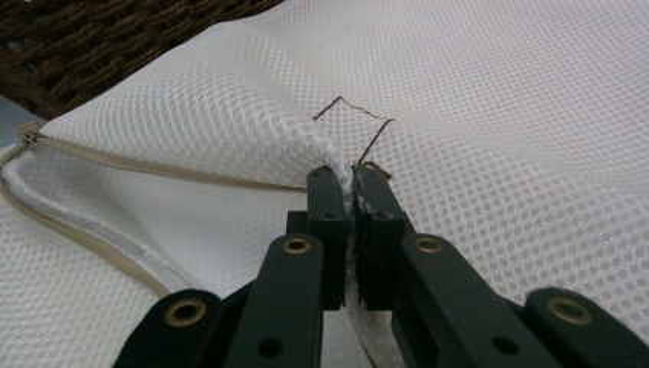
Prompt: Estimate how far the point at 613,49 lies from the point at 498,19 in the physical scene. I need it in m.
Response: 0.069

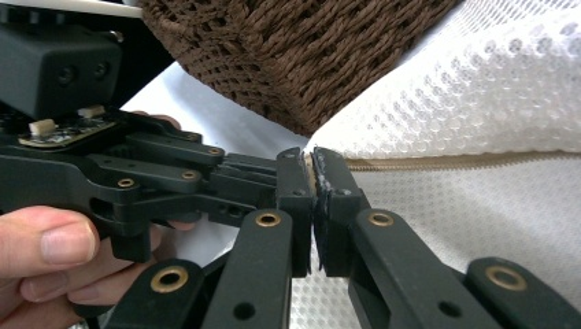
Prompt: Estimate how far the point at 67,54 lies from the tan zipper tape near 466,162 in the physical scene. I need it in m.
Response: 0.151

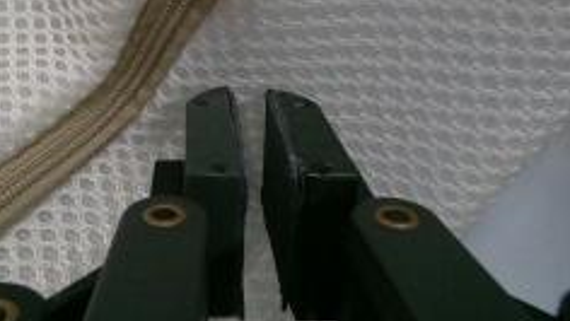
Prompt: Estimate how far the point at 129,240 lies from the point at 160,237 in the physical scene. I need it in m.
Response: 0.004

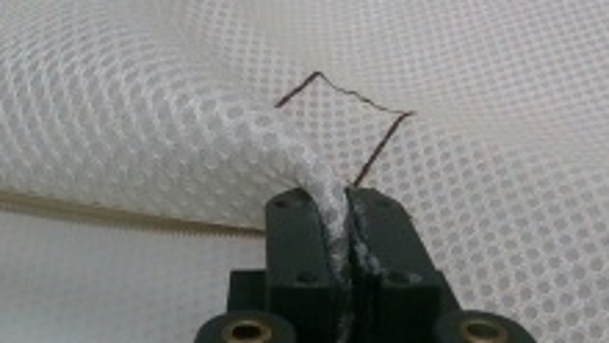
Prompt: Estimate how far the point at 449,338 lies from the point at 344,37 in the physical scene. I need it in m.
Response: 0.163

